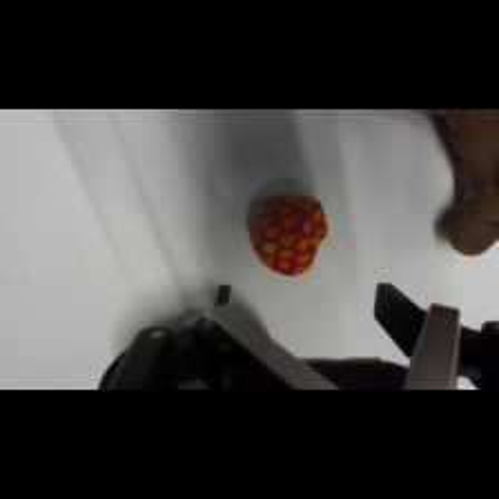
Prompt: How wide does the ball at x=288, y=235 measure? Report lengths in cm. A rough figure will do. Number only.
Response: 6

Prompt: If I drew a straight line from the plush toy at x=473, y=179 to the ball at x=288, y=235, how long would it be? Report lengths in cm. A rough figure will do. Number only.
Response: 17

